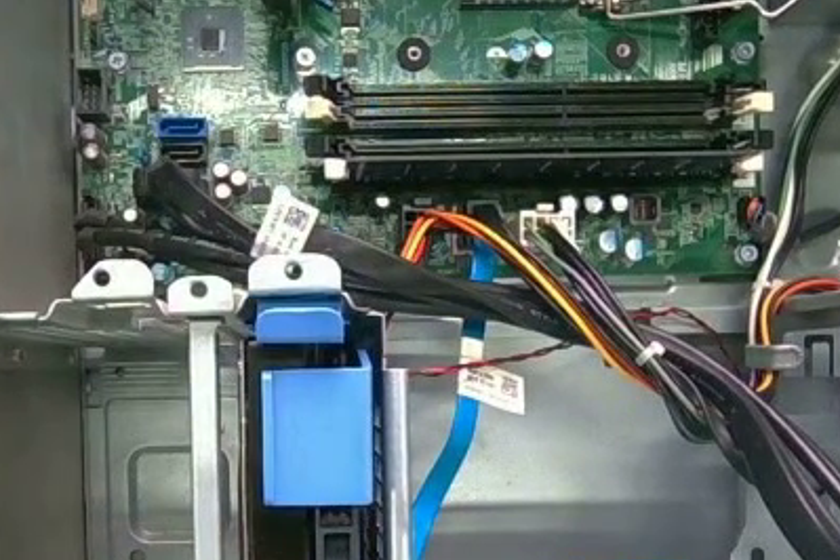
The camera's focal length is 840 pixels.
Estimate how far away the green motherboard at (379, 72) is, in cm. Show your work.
Actual size ≈ 24.2 cm
Edges: (79, 67), (757, 80)
Size in pixels = √((757 − 79)² + (80 − 67)²) = 678 px
Depth = focal length × actual size / size in pixels = 840 × 24.2 / 678 = 30.0 cm
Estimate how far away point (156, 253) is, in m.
0.248
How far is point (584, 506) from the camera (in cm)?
32.0
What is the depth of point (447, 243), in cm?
28.0
